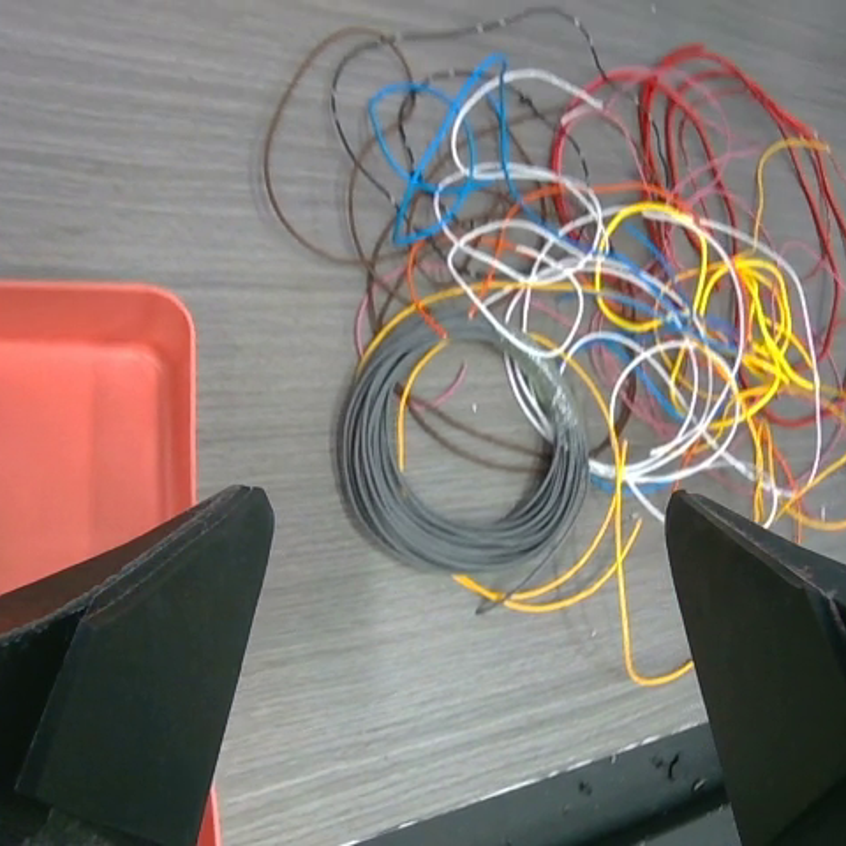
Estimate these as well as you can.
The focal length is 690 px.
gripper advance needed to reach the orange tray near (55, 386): 4 in
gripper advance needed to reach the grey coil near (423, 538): 3 in
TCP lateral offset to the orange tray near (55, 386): Left 6 in
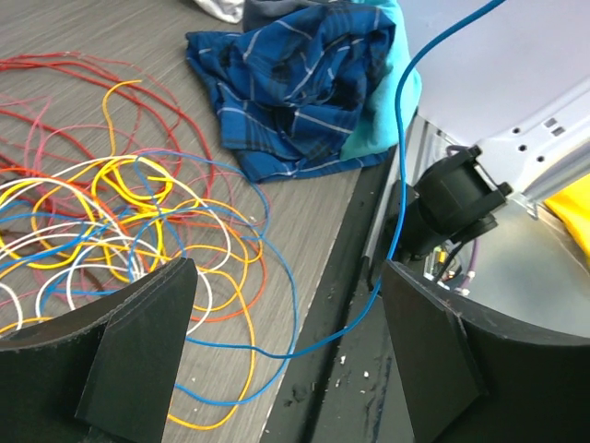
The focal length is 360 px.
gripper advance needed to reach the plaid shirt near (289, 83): 13 in
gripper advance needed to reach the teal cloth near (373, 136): 12 in
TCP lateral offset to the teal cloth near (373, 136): Right 4 in
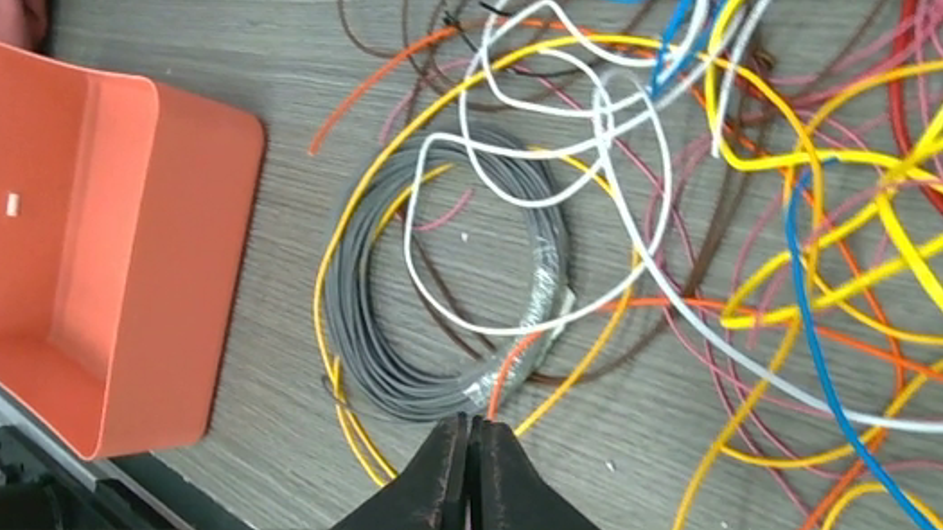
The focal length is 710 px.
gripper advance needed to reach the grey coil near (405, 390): 4 in
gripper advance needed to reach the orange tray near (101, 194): 11 in
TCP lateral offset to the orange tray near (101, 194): Left 10 in
